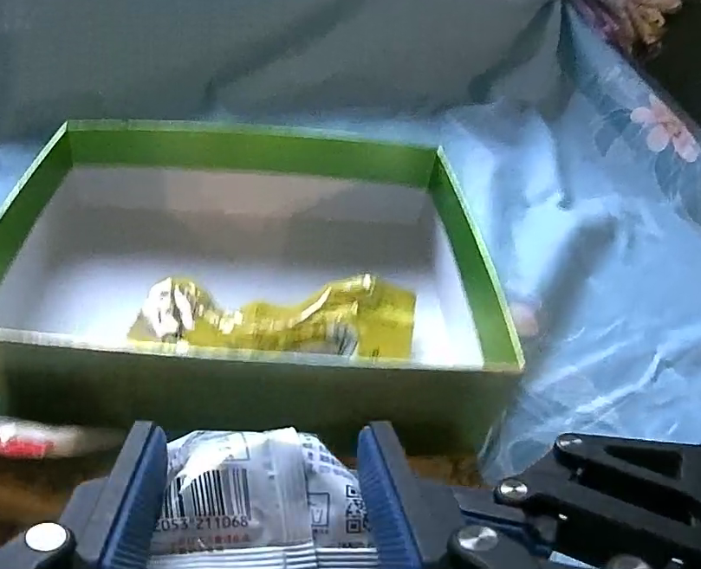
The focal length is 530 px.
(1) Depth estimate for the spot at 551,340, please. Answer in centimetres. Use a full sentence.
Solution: The depth of the spot at 551,340 is 33.5 centimetres.
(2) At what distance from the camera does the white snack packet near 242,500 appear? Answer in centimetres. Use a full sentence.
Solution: Looking through the camera, the white snack packet near 242,500 is about 11.2 centimetres away.
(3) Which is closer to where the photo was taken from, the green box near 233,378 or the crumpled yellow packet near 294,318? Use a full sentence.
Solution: Between the green box near 233,378 and the crumpled yellow packet near 294,318, the lens is nearest to the green box.
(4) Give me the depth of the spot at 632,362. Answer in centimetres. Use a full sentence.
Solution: In this image, the depth of the spot at 632,362 is roughly 33.6 centimetres.
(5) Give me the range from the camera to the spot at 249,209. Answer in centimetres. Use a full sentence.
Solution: Relative to the camera, the spot at 249,209 sits at a depth of 38.4 centimetres.
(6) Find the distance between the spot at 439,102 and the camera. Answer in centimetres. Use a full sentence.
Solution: The spot at 439,102 has a depth from the camera of 59.3 centimetres.
